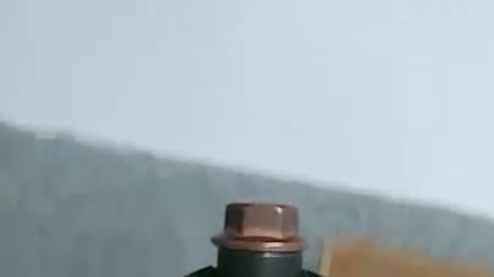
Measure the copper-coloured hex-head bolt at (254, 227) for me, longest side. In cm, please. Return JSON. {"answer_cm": 1.6}
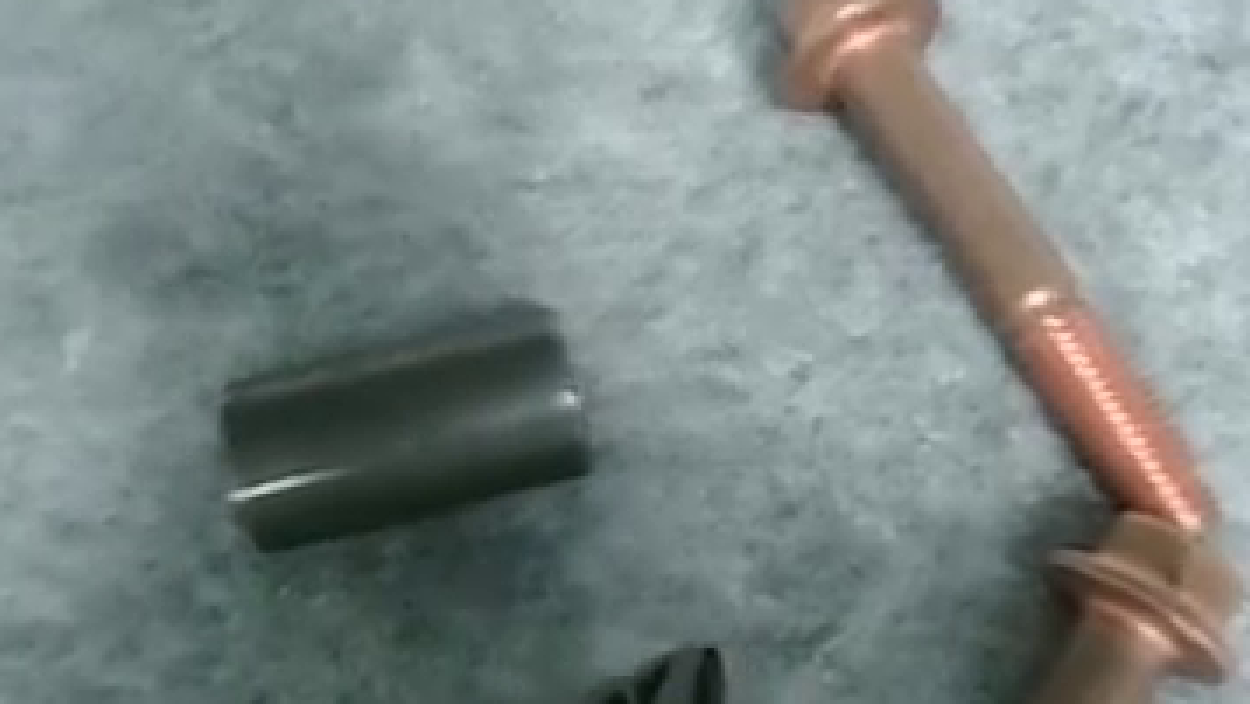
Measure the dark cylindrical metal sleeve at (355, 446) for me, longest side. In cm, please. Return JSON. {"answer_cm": 3.2}
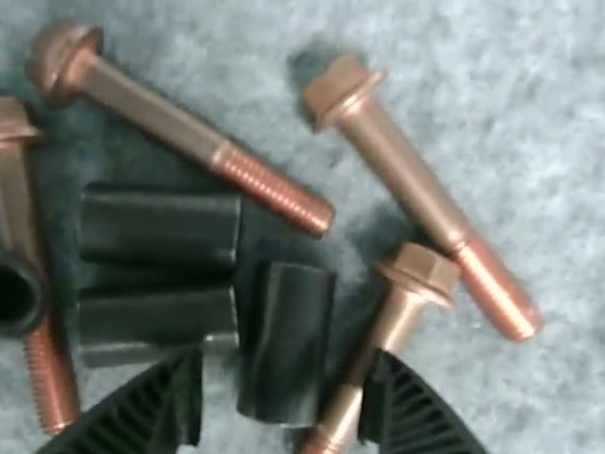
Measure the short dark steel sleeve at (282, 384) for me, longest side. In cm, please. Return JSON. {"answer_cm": 3.3}
